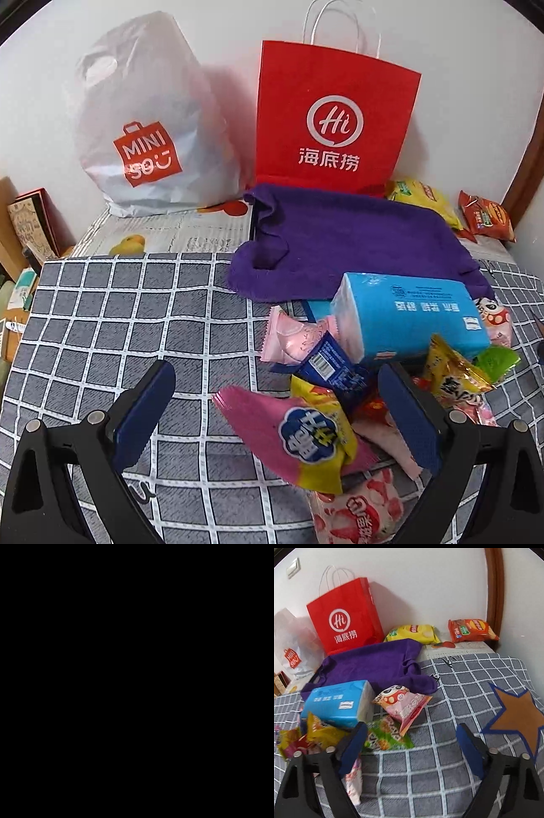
(1) For this photo, is the blue tissue pack seen at (x=408, y=314) or the grey checked cloth seen at (x=114, y=318) closer to the camera?
Solution: blue tissue pack
(2) Need the farther of the purple cloth bag seen at (x=349, y=243) and the dark blue packet seen at (x=332, y=364) from the camera.
Solution: purple cloth bag
(3) Of the white plastic bag seen at (x=144, y=126) and the red paper bag seen at (x=332, y=118), which lies nearer to the camera?
Solution: white plastic bag
(4) Looking at this photo, what's the depth of pixel (x=84, y=146), in mm?
Solution: 283
(5) Which of pixel (x=73, y=416) or pixel (x=301, y=82) is the shorter distance from the camera?
Solution: pixel (x=73, y=416)
